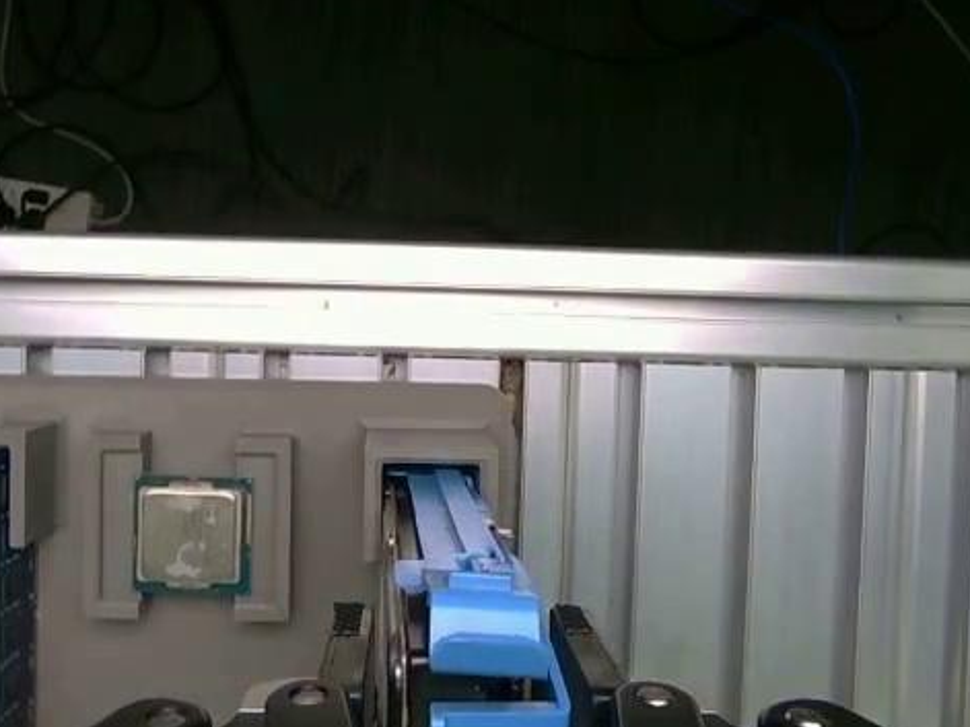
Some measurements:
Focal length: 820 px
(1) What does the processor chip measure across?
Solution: 36mm.
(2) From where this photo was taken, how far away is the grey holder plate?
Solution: 262mm.
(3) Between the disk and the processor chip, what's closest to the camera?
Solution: The disk.
